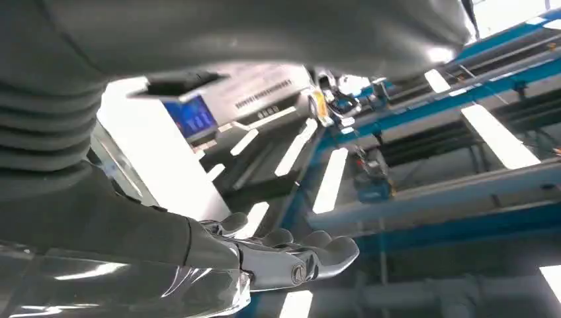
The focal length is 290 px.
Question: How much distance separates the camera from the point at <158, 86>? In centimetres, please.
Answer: 137.7 centimetres

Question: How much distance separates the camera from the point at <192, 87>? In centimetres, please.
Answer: 132.8 centimetres

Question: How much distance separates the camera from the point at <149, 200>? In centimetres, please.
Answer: 338.6 centimetres

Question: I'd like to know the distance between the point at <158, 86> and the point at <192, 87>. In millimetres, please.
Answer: 190 millimetres

